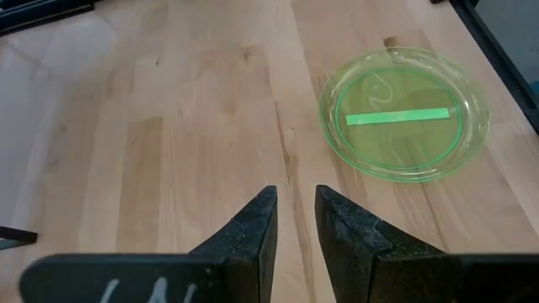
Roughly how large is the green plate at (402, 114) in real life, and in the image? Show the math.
Actual span: about 16.1 cm
Edges: (320, 114), (488, 114)
Span in pixels = 488 - 320 = 168 px
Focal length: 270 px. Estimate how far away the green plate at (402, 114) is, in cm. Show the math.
Depth = focal length * actual span / span in pixels = 270 * 16.1 / 168 = 25.9 cm
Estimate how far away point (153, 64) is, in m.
0.38
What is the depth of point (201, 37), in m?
0.39
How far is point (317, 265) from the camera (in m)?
0.23
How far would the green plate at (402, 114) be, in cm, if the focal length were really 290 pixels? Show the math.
Depth = focal length * actual span / span in pixels = 290 * 16.1 / 168 = 27.8 cm
